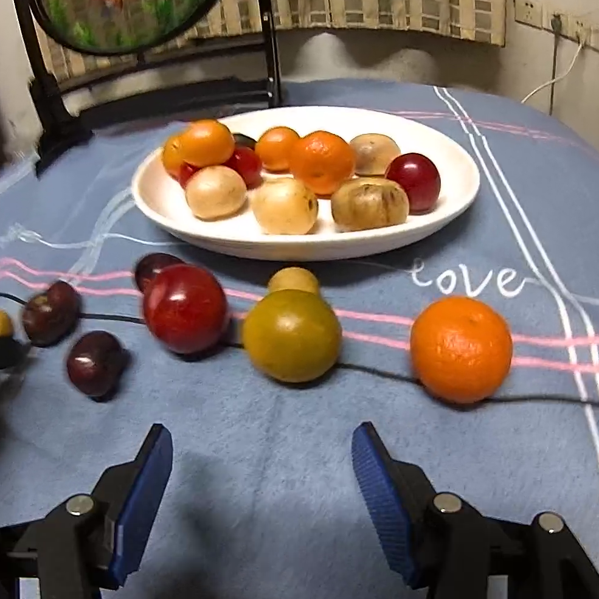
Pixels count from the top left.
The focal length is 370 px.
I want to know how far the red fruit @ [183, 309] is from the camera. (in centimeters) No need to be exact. 16 centimeters
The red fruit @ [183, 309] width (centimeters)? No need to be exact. 4 centimeters
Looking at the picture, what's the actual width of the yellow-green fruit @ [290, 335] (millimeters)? 39 millimeters
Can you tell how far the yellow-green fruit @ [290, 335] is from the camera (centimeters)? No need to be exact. 14 centimeters
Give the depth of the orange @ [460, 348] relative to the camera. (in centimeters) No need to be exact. 12 centimeters
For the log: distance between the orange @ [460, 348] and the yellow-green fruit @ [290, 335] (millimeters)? 65 millimeters
